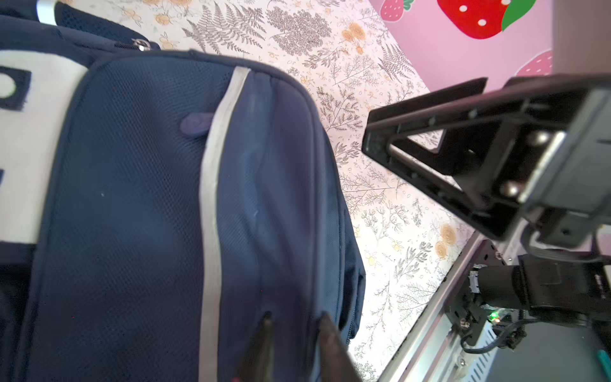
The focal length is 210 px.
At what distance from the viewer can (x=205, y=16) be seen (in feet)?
1.11

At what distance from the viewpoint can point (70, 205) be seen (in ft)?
0.36

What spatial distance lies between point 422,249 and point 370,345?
178mm

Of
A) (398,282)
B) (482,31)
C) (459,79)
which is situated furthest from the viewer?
(459,79)

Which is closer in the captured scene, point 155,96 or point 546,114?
point 546,114

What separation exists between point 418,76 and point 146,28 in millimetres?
570

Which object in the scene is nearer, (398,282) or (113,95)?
(113,95)

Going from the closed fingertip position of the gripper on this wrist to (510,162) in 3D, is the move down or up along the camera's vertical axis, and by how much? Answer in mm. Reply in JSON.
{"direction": "up", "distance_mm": 66}

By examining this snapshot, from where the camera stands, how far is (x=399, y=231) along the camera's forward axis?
0.36 metres

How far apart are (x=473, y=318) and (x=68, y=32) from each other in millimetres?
583

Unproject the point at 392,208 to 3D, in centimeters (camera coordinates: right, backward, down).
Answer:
(16.6, -37.1, 1.3)

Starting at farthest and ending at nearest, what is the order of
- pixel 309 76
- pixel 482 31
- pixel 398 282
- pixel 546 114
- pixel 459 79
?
pixel 459 79 → pixel 482 31 → pixel 309 76 → pixel 398 282 → pixel 546 114

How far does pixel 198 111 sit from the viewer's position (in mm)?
126

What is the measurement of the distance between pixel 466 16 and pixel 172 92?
0.65m

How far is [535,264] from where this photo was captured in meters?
0.30

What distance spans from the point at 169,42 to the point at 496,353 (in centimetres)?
68.7

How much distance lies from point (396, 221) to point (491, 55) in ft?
1.41

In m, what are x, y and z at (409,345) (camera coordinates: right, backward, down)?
(0.162, -0.307, 0.195)

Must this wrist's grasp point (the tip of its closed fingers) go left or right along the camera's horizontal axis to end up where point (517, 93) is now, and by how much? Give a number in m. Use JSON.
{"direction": "right", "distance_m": 0.085}

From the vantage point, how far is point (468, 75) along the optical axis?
0.51 m

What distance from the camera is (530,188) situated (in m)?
0.09

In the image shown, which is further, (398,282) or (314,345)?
(398,282)

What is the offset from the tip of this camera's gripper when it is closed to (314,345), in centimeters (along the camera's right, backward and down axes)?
(0.9, -0.4, 1.2)

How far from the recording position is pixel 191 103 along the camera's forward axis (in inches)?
5.01

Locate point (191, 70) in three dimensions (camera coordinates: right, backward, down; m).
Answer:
(-0.066, -0.135, -0.077)

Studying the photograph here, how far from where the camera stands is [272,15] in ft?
1.30

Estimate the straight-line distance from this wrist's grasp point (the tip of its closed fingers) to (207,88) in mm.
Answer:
133
